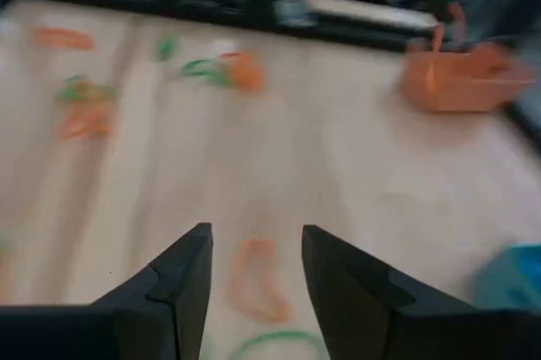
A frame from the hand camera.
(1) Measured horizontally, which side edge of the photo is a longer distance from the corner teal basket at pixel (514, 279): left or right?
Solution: left
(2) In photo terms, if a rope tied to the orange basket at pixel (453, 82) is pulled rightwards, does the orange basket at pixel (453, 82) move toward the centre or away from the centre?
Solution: away from the centre
